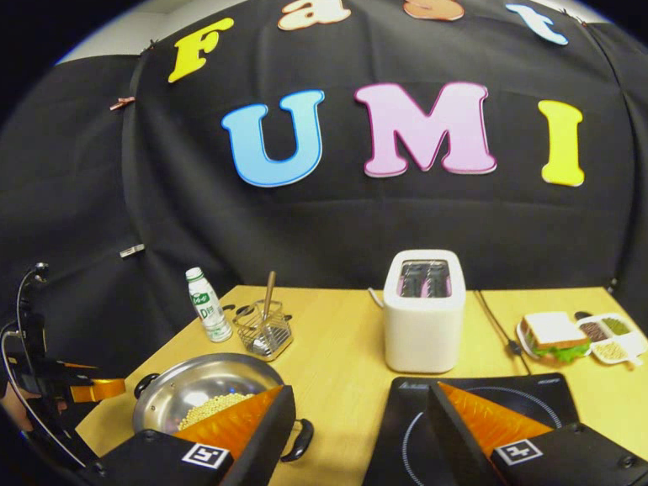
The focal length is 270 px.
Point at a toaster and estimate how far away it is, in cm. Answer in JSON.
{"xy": [422, 309], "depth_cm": 37.6}
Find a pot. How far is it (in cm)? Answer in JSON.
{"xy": [208, 389], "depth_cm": 37.4}
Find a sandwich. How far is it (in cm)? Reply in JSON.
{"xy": [552, 334], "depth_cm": 39.2}
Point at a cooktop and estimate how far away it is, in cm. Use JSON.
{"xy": [426, 446], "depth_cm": 25.6}
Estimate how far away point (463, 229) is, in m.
0.738
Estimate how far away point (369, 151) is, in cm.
69.5
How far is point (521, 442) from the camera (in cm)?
6.3
